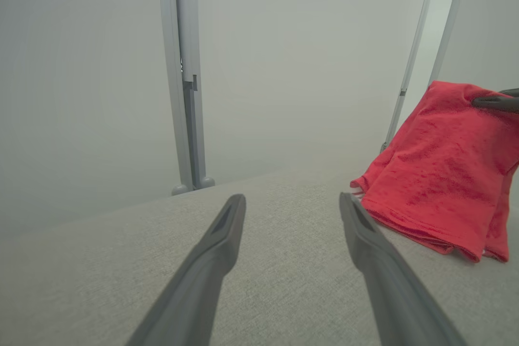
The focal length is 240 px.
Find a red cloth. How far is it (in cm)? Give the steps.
Location: (434, 183)
Opposite edges: (422, 244), (473, 85)
Size in pixels = √((473 - 422)² + (244 - 85)²) = 167 px
Actual size ≈ 20.8 cm
Depth = focal length × actual size / size in pixels = 240 × 20.8 / 167 = 29.9 cm
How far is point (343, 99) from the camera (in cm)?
88.4
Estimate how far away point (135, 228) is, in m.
0.262
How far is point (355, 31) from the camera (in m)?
0.794
